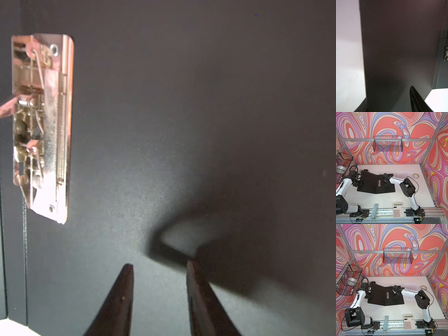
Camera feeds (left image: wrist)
> Estimate how far the clip at (43, 129) sits to the left or right of the gripper tips.
Left by 6.5 centimetres.
> Please estimate how far the clip at (43, 129) lies ahead of the gripper tips along its pointing axis.
Approximately 4.7 centimetres.
